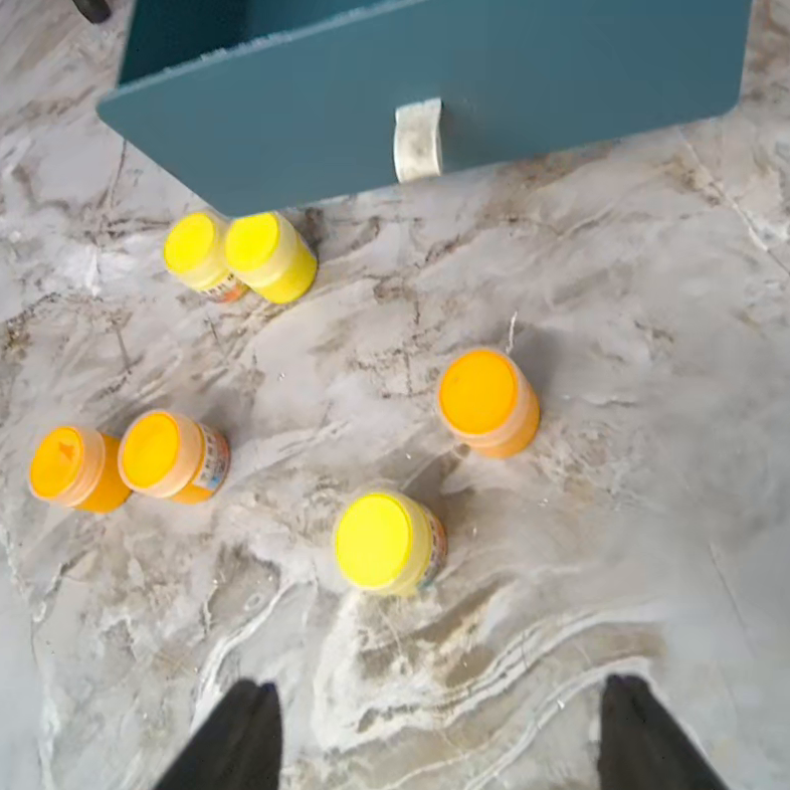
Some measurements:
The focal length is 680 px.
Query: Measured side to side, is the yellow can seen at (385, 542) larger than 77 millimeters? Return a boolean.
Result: False
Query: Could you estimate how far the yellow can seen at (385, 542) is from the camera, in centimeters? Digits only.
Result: 23.8
